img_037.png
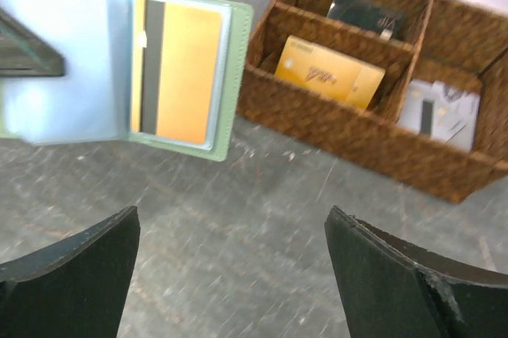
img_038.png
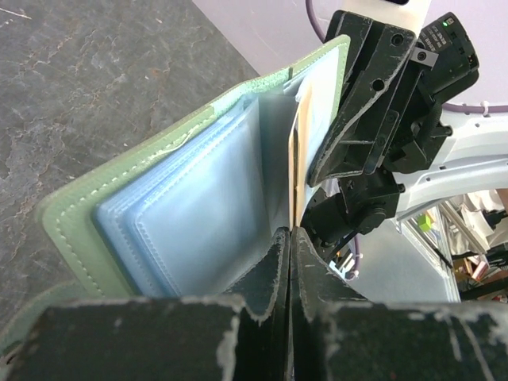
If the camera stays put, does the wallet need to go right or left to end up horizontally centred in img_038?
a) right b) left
a)
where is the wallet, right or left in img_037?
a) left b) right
a)
